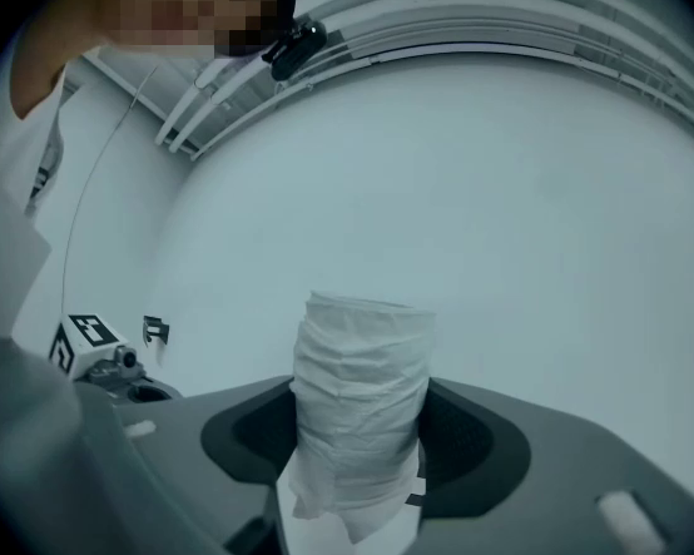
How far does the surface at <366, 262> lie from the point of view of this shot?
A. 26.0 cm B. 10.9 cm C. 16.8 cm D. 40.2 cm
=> D
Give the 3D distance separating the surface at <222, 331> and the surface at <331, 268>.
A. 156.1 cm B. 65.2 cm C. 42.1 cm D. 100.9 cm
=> C
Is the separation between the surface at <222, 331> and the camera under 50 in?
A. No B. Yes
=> B
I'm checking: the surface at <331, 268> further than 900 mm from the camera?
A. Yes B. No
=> B
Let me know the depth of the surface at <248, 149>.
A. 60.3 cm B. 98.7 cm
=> B
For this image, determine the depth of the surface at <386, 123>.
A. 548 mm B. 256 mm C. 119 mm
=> A
